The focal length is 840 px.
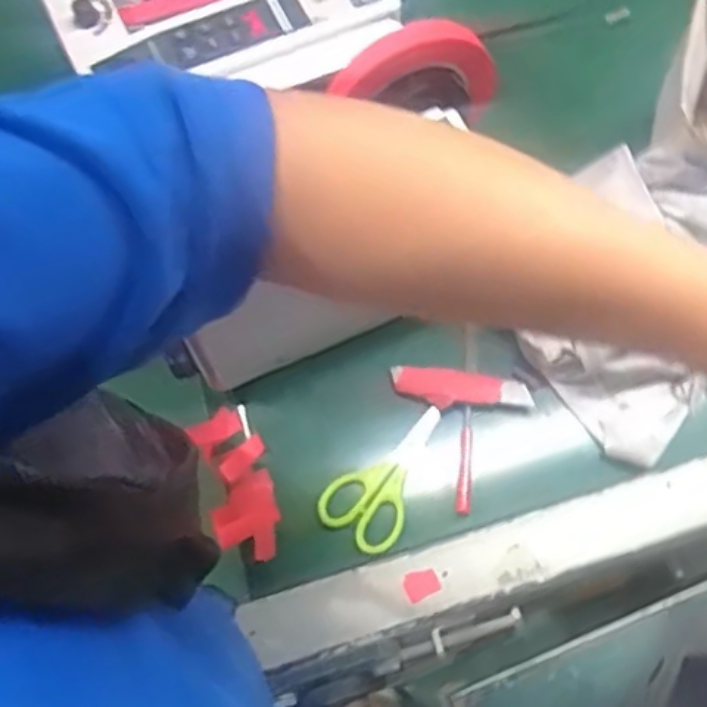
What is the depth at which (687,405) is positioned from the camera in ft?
1.857

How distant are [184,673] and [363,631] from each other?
14.2cm

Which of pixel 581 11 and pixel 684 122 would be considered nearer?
pixel 684 122

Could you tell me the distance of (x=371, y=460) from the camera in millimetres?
585

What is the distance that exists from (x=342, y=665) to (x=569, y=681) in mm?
147

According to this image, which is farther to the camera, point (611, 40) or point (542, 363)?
point (611, 40)

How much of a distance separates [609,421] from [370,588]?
0.655ft

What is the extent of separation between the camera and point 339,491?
22.66 inches

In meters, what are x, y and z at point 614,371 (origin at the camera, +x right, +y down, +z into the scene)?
(0.185, 0.014, 0.575)

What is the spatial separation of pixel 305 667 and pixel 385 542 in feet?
0.307

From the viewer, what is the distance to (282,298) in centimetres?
58.1

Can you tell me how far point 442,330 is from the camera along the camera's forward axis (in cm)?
60.2

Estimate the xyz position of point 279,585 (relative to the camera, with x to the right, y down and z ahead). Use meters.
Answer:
(-0.047, 0.154, 0.558)

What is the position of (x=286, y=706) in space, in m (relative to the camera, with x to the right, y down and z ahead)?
(-0.041, 0.226, 0.536)

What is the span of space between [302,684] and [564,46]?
543mm

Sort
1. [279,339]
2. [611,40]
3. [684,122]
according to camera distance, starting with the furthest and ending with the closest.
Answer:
[611,40] > [279,339] > [684,122]

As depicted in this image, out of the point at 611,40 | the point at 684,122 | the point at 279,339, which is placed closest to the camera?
the point at 684,122

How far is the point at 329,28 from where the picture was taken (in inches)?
22.11

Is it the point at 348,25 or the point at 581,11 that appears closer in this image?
the point at 348,25

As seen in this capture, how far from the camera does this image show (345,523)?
0.567 m

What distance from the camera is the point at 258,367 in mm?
609

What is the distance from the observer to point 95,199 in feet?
0.823

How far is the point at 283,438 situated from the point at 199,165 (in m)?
0.353
